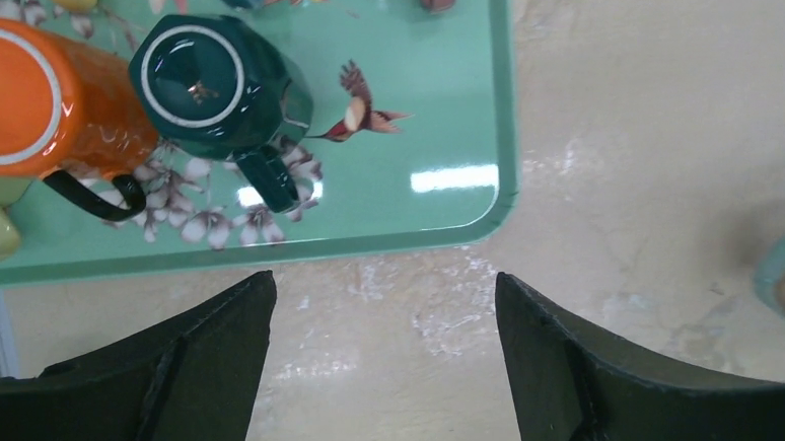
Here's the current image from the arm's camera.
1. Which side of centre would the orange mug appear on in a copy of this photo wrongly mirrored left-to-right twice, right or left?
left
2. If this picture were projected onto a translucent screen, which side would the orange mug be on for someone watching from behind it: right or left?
right
